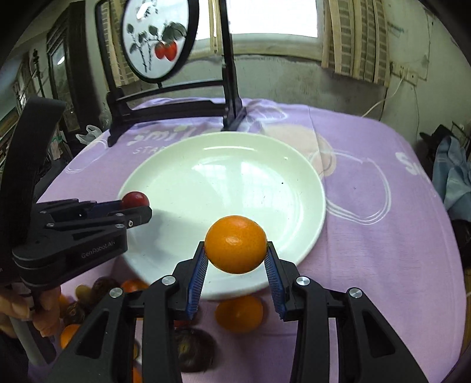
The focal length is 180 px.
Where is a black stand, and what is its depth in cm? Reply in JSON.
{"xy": [176, 109], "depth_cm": 37.3}
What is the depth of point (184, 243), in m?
0.188
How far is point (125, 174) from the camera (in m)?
0.287
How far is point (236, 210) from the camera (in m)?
0.214
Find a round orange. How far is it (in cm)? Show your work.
Location: (235, 244)
Endpoints: (204, 244), (267, 244)
Size in pixels = 267 - 204 = 63 px
Real size ≈ 3.7 cm
Distance from the camera = focal length * real size / size in pixels = 180 * 3.7 / 63 = 10.6 cm
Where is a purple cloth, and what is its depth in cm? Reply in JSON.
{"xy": [368, 250], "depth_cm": 15.8}
